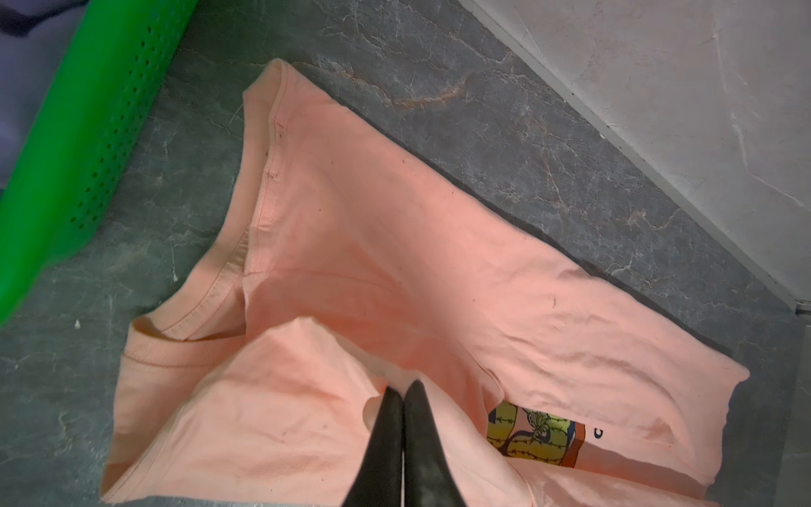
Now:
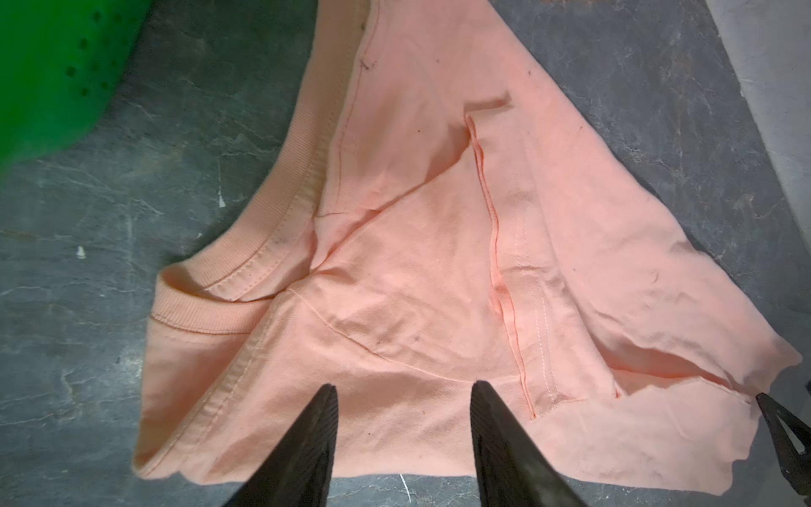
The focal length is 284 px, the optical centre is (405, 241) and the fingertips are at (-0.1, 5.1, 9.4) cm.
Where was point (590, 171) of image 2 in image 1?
[469, 222]
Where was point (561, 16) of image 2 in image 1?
[422, 114]
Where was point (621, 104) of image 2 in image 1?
[488, 162]
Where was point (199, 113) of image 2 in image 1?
[159, 222]
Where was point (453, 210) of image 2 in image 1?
[351, 262]
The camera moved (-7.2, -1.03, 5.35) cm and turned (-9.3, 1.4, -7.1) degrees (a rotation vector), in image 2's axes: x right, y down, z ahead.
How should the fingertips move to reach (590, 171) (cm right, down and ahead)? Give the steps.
Same point in image 1: (469, 222)
Lens distortion: small
With the camera's turn undone = (469, 222) rotated by (9.3, -1.4, 7.1) degrees = (468, 183)
Shift in x = 468 - 590 = -122 px
Pixels from centre = 468 - 405 = 63 px
Depth = (focal length · move right - pixels from centre · move ahead) / shift = (284 · (-7.2) - 63 · 5.35) / (-122) = (-2044.8 - 337.05) / (-122) = -2381.85 / (-122) = 19.5 cm
Right of the camera ≈ 12.8 cm
Down from the camera ≈ -4.5 cm
Offset = (right, down, depth) - fingertips = (12.8, -4.5, 19.5) - (-0.1, 5.1, 9.4) = (12.9, -9.6, 10.1) cm
Would closing now pinch that exact spot? no
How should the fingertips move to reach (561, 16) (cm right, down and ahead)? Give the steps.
Same point in image 1: (422, 114)
Lens distortion: small
With the camera's turn undone = (422, 114) rotated by (9.3, -1.4, 7.1) degrees = (436, 57)
Shift in x = 436 - 561 = -125 px
Pixels from centre = 436 - 405 = 31 px
Depth = (focal length · move right - pixels from centre · move ahead) / shift = (284 · (-7.2) - 31 · 5.35) / (-125) = (-2044.8 - 165.85) / (-125) = -2210.65 / (-125) = 17.7 cm
Right of the camera ≈ 9.8 cm
Down from the camera ≈ -13.2 cm
Offset = (right, down, depth) - fingertips = (9.8, -13.2, 17.7) - (-0.1, 5.1, 9.4) = (9.9, -18.3, 8.3) cm
Would closing now pinch that exact spot? no
